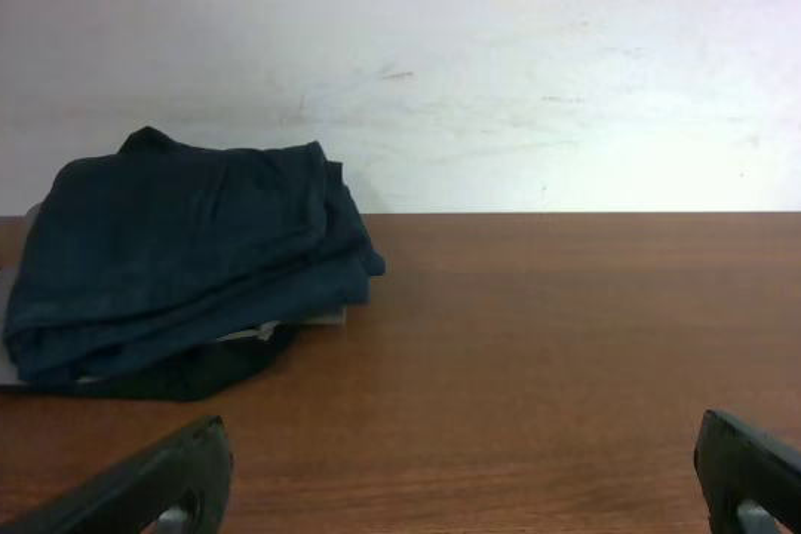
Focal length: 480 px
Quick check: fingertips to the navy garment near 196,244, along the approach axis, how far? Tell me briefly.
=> 11.4 in ahead.
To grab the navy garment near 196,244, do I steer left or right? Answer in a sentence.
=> It's left for the navy garment near 196,244.
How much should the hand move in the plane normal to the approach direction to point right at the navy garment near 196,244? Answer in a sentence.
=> Go 8.8 in left and 3.3 in down.
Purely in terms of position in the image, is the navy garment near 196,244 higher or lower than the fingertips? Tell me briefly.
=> The navy garment near 196,244 is higher in the image.
